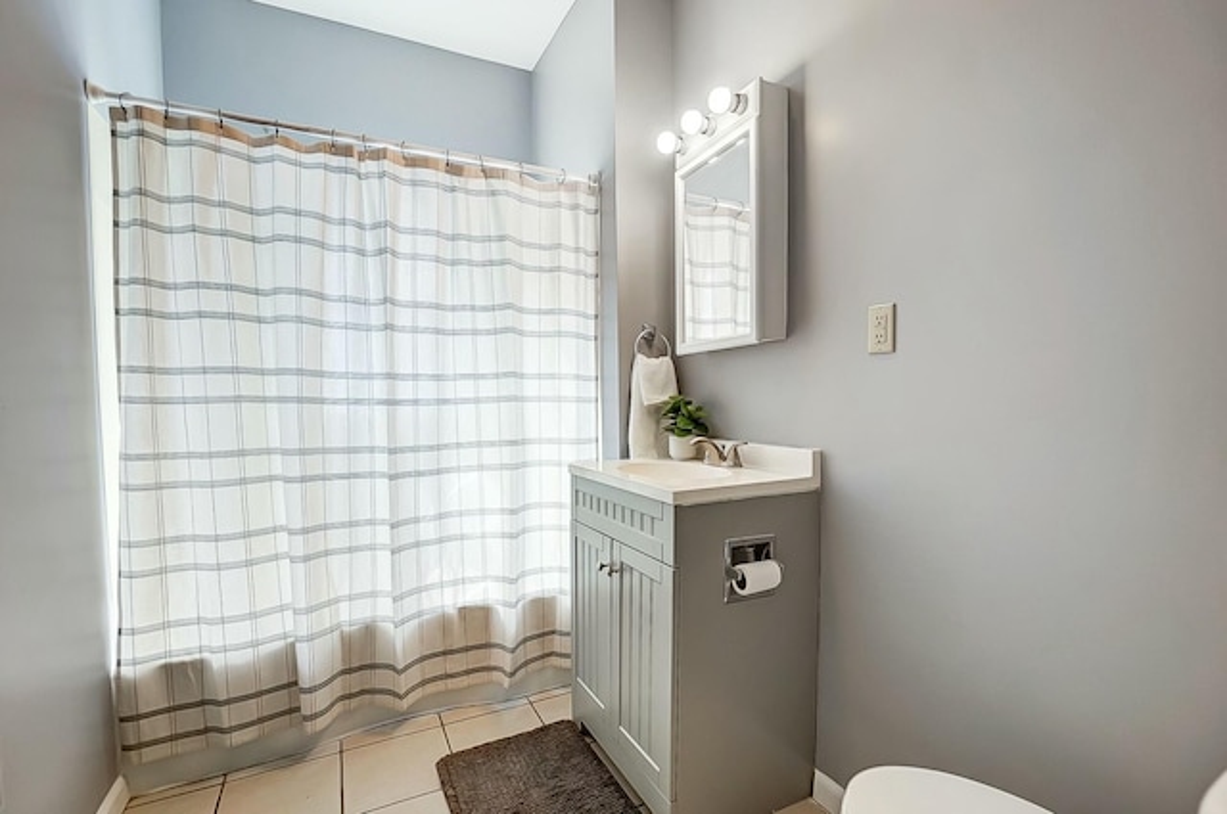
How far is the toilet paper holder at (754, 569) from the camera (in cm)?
147.2
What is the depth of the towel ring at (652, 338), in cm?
212.7
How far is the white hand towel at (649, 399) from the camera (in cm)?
204.5
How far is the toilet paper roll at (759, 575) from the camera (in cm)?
141.4
